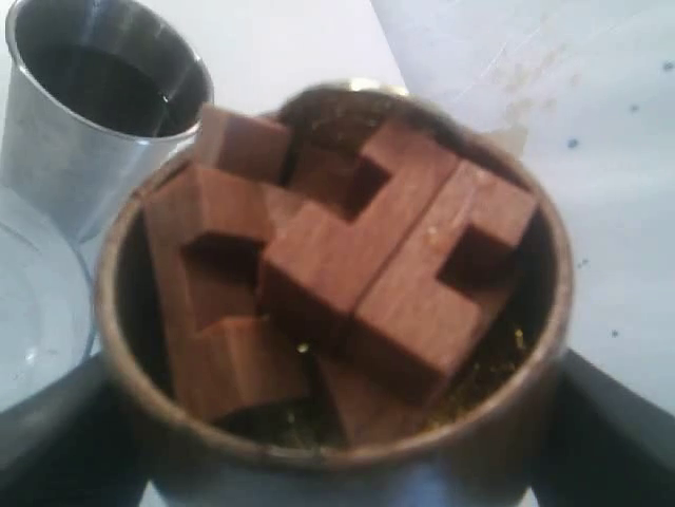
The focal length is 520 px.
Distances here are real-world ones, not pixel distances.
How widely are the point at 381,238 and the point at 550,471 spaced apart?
0.178ft

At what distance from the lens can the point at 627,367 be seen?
0.471 metres

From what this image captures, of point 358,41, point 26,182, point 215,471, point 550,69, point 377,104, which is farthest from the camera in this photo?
point 358,41

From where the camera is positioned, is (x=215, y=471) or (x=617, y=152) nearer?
(x=215, y=471)

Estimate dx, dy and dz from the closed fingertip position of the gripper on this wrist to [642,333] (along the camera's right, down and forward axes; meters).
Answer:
(0.269, 0.058, 0.344)

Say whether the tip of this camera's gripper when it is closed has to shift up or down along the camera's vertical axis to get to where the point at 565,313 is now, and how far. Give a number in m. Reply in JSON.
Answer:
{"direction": "up", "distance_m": 0.022}

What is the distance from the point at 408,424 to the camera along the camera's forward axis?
0.071 meters

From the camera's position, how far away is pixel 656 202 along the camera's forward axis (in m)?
0.466

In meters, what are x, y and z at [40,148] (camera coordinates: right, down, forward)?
(-0.137, -0.037, 0.243)

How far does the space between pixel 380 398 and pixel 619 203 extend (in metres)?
0.492

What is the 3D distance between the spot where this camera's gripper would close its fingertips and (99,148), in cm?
16.9

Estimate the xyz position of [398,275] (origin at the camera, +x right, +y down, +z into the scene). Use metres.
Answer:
(0.008, 0.006, 0.070)

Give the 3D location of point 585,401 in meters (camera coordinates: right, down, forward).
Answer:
(0.038, 0.026, 0.079)

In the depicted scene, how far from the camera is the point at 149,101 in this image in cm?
29.3

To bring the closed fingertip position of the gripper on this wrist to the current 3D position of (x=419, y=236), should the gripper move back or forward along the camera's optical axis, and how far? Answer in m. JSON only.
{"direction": "back", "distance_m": 0.046}

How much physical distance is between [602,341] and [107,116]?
45.5 centimetres

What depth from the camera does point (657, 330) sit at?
45.6 cm

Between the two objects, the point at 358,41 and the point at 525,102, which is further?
the point at 358,41

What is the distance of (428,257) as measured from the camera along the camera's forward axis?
72mm

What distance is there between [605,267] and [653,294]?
0.045 meters

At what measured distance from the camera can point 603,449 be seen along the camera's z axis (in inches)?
2.97

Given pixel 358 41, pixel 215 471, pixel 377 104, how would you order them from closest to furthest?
1. pixel 215 471
2. pixel 377 104
3. pixel 358 41

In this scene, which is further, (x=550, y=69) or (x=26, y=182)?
(x=550, y=69)

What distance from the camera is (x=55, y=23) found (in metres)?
0.249

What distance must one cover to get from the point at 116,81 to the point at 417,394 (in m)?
0.273

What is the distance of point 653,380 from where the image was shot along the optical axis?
1.491 ft

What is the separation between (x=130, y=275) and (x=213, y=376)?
0.080ft
